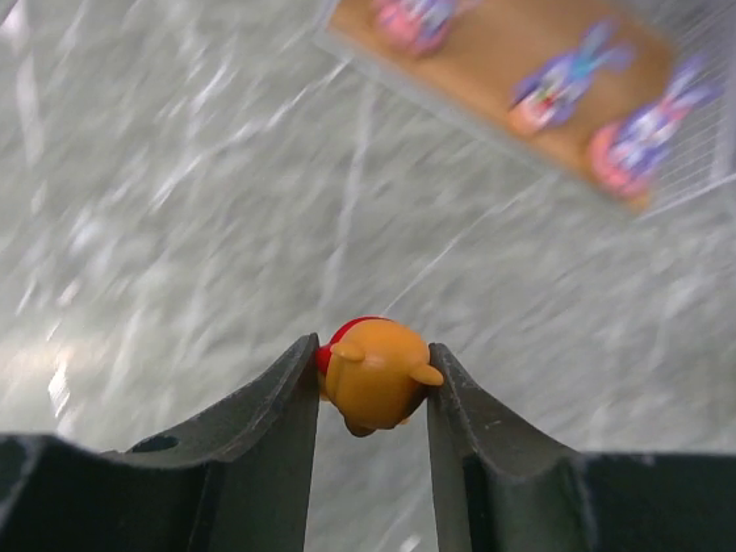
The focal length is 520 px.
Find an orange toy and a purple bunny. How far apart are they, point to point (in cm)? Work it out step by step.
Orange toy: pixel (375, 369), depth: about 11.7 cm
Purple bunny: pixel (547, 97), depth: about 37.1 cm
Difference in the image plane: about 19.5 cm
Depth difference = 37.1 - 11.7 = 25.4 cm
Straight-line distance = sqrt(difference in the image plane^2 + depth difference^2) = sqrt(19.5^2 + 25.4^2) = 32.0 cm
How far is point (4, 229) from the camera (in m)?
0.272
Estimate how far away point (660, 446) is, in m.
0.402
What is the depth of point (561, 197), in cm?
41.5
